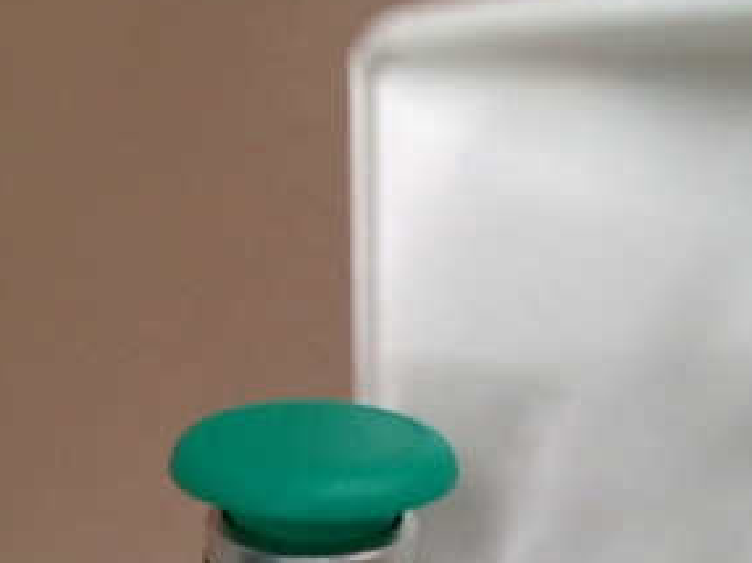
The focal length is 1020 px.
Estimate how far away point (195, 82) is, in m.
0.264
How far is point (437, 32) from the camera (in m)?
0.240
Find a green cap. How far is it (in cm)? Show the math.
Pixel: (314, 477)
Opposite edges: (174, 477), (456, 477)
Span in pixels = 456 - 174 = 282 px
True span: about 3.9 cm
Depth = focal length * true span / span in pixels = 1020 * 3.9 / 282 = 14.1 cm
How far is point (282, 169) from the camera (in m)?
0.264
